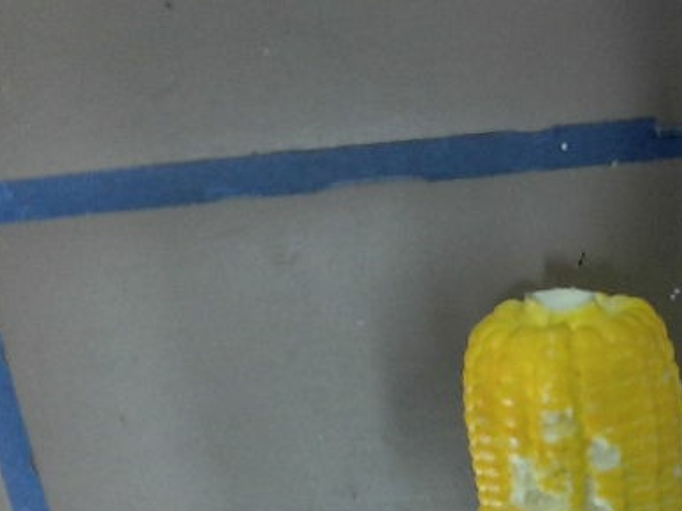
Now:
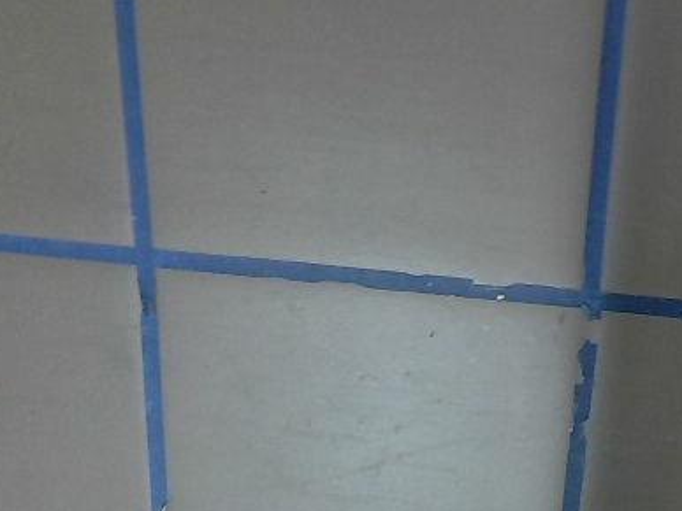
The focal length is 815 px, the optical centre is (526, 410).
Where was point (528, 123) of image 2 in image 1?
out of view
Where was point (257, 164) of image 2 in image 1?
out of view
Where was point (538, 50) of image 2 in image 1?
out of view
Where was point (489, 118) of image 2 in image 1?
out of view
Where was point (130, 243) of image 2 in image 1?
out of view
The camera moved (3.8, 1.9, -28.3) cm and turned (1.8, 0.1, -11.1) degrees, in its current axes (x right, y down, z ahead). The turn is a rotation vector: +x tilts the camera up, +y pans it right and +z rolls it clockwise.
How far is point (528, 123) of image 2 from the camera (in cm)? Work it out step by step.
Same point in image 1: out of view, so can't triangulate
Depth ≈ 46.5 cm
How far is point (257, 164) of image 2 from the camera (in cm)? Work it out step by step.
Same point in image 1: out of view, so can't triangulate
Depth ≈ 47.8 cm
